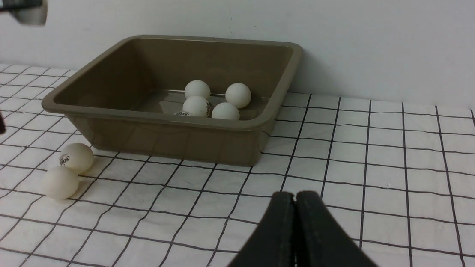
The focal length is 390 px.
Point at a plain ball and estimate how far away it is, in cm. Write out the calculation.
Pixel: (238, 93)
Opposite edges: (228, 88), (249, 101)
Size in the image = sqrt((249 - 228)^2 + (101 - 88)^2) = 25 px
Physical size: about 3.9 cm
Distance = focal length * physical size / size in the image = 390 * 3.9 / 25 = 60.8 cm
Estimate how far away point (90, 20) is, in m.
0.677
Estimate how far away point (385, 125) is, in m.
0.565
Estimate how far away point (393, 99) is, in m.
0.613
